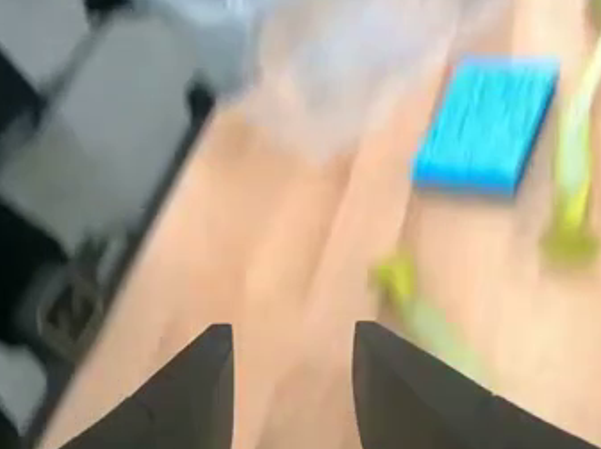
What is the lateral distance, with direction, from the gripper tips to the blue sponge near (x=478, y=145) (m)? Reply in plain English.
0.137 m right to line up with the blue sponge near (x=478, y=145).
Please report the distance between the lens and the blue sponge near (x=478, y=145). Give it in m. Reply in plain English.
It's about 0.359 m away.
